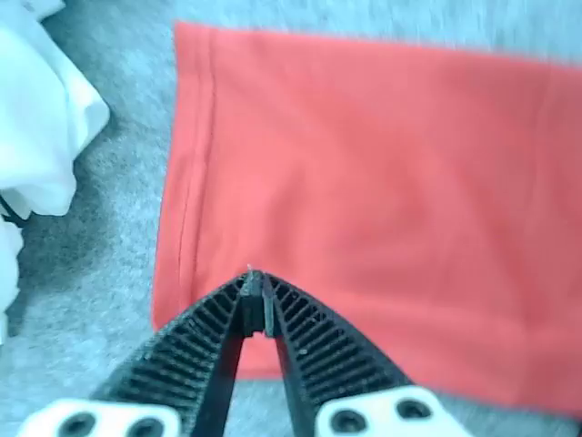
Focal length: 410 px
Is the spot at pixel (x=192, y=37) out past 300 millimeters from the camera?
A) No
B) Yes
A
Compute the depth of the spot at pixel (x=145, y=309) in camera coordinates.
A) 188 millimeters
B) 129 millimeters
A
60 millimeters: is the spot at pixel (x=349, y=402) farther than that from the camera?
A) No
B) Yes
B
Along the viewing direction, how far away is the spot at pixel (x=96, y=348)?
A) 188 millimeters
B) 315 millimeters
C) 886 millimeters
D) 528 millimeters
A
